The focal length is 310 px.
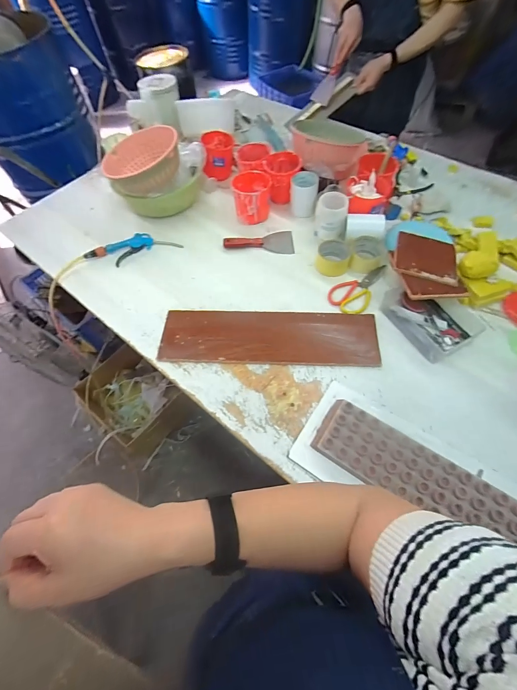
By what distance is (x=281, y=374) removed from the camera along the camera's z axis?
28.22 inches

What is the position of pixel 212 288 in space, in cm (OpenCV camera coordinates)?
(-12.7, -15.8, 85.3)

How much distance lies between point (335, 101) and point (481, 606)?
5.132 ft

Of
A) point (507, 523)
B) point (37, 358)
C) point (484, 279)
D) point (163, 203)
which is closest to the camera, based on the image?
point (507, 523)

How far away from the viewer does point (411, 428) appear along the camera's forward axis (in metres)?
0.647

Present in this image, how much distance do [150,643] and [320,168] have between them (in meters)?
1.740

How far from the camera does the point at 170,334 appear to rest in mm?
774

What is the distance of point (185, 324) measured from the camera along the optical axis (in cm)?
78.6

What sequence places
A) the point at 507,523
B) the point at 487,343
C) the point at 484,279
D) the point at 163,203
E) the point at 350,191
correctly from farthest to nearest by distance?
the point at 163,203
the point at 350,191
the point at 484,279
the point at 487,343
the point at 507,523

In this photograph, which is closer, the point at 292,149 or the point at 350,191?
the point at 350,191

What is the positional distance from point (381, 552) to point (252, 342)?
22.04 inches

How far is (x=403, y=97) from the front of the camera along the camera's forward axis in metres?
1.319

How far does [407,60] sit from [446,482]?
4.943 feet

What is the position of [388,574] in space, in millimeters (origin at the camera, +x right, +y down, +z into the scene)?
(95, 167, 225)

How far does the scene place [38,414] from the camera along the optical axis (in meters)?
1.555

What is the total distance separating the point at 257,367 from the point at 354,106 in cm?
139.7

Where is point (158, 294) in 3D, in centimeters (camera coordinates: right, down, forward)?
(-27.8, -14.1, 85.8)

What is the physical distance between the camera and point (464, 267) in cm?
79.7

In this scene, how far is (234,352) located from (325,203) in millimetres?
483

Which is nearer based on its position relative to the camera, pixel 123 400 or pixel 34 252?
pixel 34 252

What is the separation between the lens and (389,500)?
287 mm

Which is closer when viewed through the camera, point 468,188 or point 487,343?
point 487,343

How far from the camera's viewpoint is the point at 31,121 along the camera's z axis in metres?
1.497
